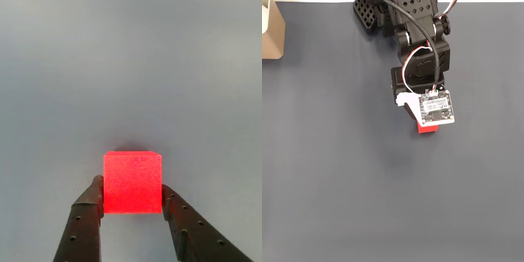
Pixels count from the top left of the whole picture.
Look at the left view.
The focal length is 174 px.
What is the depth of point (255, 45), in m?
0.150
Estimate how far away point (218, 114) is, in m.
0.150
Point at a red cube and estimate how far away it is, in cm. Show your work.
Pixel: (132, 181)
Edges: (104, 182), (162, 182)
Size in pixels = 162 − 104 = 58 px
True size ≈ 3.8 cm
Depth = focal length × true size ÷ size in pixels = 174 × 3.8 ÷ 58 = 11.4 cm
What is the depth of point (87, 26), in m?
0.150
